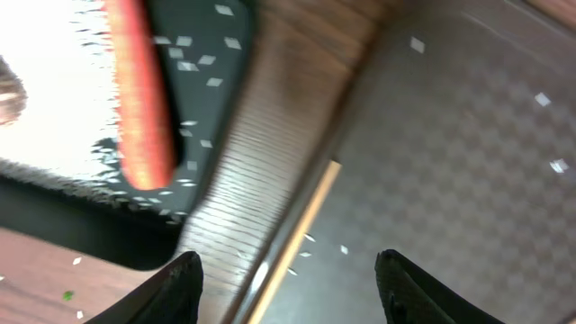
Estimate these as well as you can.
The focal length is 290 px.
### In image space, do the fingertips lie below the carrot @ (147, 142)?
yes

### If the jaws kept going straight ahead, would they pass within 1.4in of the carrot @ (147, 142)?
no

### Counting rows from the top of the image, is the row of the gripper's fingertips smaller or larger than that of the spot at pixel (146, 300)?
smaller

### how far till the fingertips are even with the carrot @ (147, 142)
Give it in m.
approx. 0.091m

